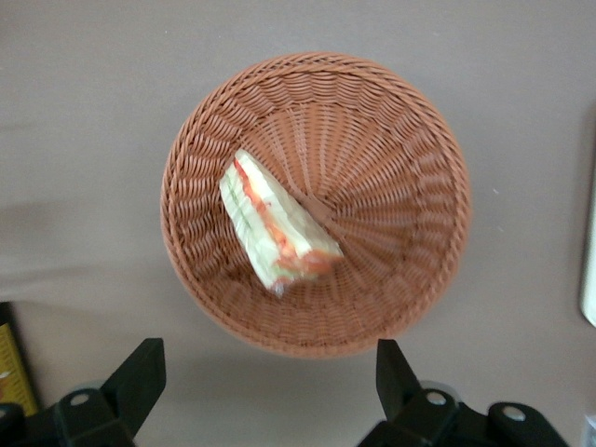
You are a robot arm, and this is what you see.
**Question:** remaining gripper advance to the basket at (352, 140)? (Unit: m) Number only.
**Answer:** 0.221

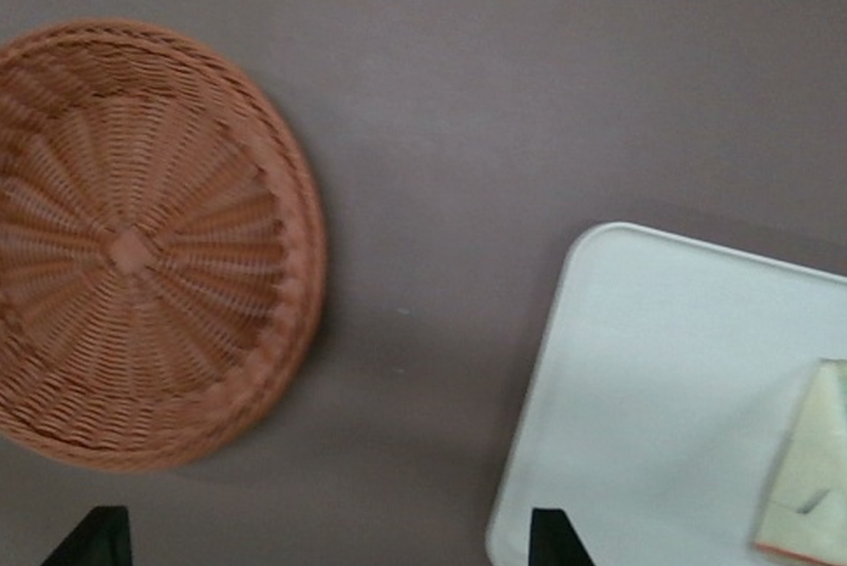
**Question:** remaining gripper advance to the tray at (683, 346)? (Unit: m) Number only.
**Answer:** 0.297

